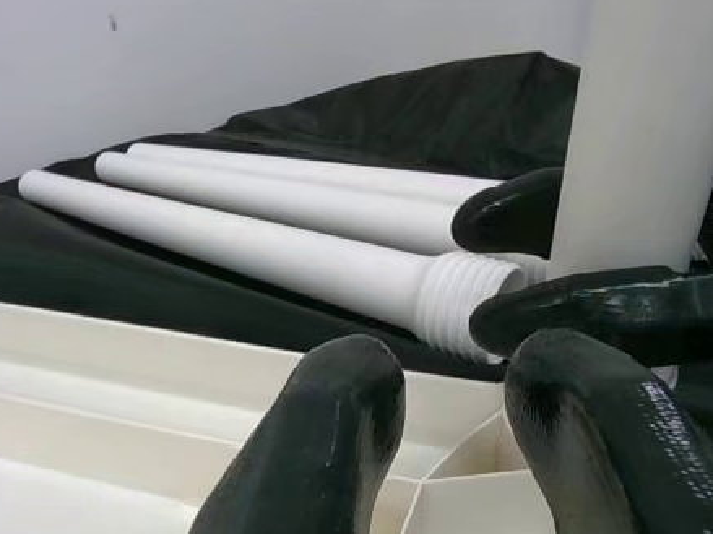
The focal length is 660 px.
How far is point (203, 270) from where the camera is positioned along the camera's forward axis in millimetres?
360

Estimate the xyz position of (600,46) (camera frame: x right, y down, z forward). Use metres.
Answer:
(0.055, -0.049, 0.149)

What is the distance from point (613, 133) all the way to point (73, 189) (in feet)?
1.20

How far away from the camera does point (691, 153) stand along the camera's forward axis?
14.8cm

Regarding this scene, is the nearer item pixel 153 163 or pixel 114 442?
pixel 114 442

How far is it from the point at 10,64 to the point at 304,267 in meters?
0.32

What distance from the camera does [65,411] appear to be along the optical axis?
0.23 meters

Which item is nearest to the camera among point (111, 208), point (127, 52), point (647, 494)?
point (647, 494)

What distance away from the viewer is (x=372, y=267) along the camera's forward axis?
29.5cm

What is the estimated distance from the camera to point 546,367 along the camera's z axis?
0.277 ft

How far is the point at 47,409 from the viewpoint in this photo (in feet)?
0.77

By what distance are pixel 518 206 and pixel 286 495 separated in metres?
0.18

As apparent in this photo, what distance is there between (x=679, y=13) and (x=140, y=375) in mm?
216

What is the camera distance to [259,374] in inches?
9.66

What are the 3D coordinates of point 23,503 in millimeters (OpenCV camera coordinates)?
(-112, 80, 226)

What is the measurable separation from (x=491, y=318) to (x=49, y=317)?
0.18 metres

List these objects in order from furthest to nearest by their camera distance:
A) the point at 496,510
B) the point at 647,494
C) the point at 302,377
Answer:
the point at 496,510
the point at 302,377
the point at 647,494

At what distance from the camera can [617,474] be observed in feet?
0.20

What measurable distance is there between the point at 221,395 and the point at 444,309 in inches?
3.54

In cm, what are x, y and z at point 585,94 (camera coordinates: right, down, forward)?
(5.4, -4.0, 15.6)

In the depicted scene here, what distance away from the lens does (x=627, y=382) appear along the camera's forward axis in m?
0.07

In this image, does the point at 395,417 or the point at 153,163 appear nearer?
the point at 395,417

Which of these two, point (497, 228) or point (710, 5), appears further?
point (497, 228)
